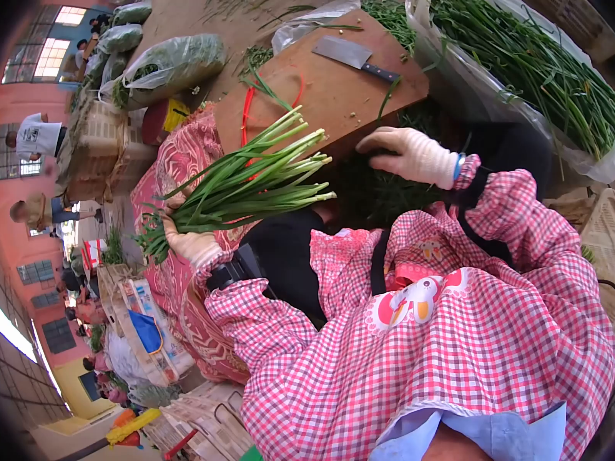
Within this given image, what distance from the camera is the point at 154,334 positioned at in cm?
104.6

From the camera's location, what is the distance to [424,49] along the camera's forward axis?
15.99 inches

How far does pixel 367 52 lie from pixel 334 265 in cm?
53.2

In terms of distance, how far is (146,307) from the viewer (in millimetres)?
1125

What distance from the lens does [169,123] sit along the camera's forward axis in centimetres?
111.0

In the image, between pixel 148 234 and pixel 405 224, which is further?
pixel 405 224

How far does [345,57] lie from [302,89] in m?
0.15

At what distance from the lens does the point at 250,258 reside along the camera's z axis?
387 millimetres

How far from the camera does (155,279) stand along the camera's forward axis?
1.12 meters

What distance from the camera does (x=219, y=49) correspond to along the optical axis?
0.95 meters

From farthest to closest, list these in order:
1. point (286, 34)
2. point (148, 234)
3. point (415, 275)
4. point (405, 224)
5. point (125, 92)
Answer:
point (125, 92), point (286, 34), point (405, 224), point (148, 234), point (415, 275)

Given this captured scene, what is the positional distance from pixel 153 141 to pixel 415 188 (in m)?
1.39

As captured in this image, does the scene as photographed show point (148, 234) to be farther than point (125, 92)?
No

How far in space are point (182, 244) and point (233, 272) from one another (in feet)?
0.36

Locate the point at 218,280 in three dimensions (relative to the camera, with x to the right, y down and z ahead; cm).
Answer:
(-15.1, 8.3, 37.2)

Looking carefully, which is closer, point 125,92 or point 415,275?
point 415,275

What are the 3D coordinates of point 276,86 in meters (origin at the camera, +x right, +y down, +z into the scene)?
(-0.094, -0.419, 0.589)

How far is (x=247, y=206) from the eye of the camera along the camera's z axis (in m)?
0.38

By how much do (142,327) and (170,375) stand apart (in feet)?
1.03

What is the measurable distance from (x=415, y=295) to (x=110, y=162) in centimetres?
170.4

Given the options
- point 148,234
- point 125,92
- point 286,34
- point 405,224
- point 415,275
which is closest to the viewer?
point 415,275

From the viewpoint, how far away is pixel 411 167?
11.42 inches

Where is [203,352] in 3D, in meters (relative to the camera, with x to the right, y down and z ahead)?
(-0.349, 0.404, 0.653)
